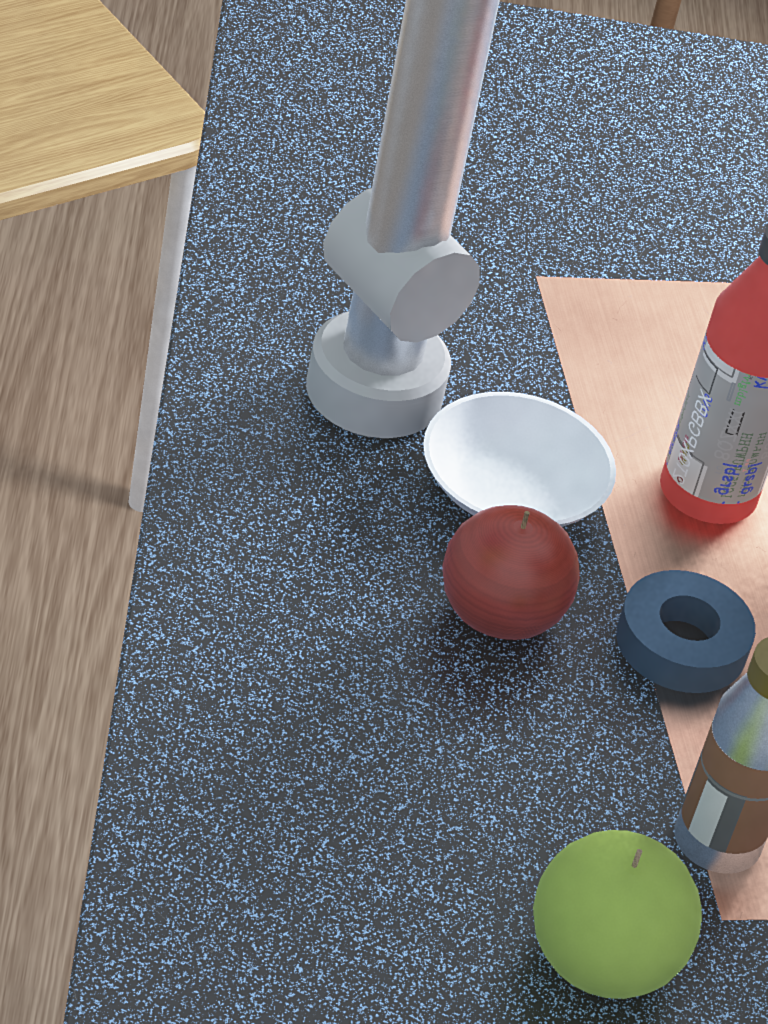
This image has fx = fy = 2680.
**Question:** I need to know: is the bowl at pixel (519, 456) over 8 ft from the camera? (Y/N)
**Answer:** N.

**Question:** Calculate the distance from the surface at (529, 563) to the bowl at pixel (519, 456). Answer in feet.
**Answer:** 0.5 ft.

**Question:** In terms of distance to the camera, which is greater: the surface at (520, 613) or the surface at (461, 223)?
**Answer:** The surface at (461, 223).

**Question:** Give the depth of the surface at (451, 491) relative to the camera. Answer in feet.
**Answer:** 4.6 ft.

**Question:** Give me the depth of the surface at (416, 429). Answer in feet.
**Answer:** 4.8 ft.

**Question:** Tell me the distance from the viewpoint to the surface at (680, 503). Answer in feet.
**Answer:** 4.8 ft.

